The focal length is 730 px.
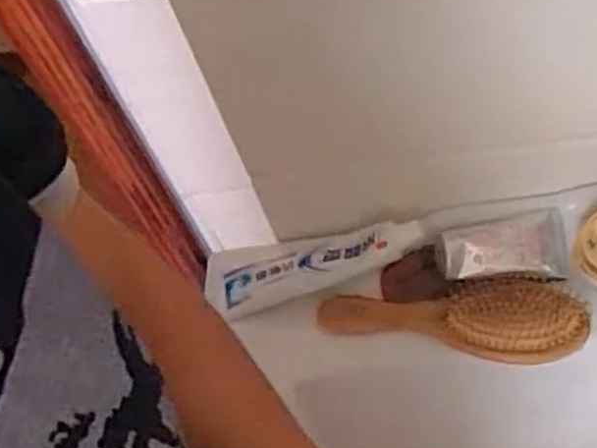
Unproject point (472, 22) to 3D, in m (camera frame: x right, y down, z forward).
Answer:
(0.121, -0.141, 0.503)

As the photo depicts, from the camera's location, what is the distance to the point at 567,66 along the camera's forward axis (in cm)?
52.3

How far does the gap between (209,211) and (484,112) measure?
60.8 cm

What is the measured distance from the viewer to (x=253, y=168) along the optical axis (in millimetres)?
607

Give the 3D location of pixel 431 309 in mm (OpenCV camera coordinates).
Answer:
(109, 71, 597)

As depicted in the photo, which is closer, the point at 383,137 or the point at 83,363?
the point at 83,363

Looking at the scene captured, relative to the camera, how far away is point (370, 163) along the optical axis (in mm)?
589

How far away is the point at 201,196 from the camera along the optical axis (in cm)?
109.8

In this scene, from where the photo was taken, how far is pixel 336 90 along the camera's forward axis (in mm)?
556

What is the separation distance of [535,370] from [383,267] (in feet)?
0.507

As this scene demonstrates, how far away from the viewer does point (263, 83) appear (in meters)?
0.551

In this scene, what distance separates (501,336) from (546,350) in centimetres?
3.7

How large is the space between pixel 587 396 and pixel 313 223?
275 mm

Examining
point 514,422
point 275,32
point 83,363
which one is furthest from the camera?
point 514,422

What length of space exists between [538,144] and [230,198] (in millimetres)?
586

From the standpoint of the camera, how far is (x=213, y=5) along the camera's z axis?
519 mm

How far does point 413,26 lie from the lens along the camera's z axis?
515 mm

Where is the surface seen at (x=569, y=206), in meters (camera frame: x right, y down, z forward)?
(0.236, -0.016, 0.609)

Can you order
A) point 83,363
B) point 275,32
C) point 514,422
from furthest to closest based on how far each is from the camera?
point 514,422 > point 275,32 > point 83,363

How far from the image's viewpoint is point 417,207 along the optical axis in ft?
2.002

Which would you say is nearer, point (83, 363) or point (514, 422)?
point (83, 363)

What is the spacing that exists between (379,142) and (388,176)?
0.030 meters
